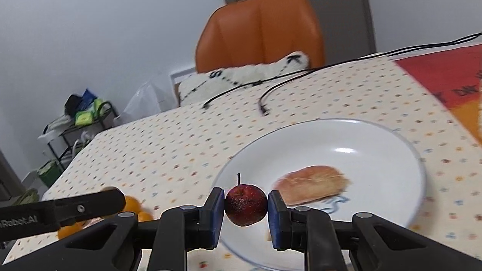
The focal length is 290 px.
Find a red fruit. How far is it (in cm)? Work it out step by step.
Location: (245, 201)
Edges: (245, 184), (245, 226)
Apparent span = 226 − 184 = 42 px
Physical span ≈ 2.0 cm
Depth = focal length × physical span / apparent span = 290 × 2.0 / 42 = 13.8 cm
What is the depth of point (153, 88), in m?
1.702
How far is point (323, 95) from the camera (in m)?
0.482
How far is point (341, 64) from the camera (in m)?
0.584
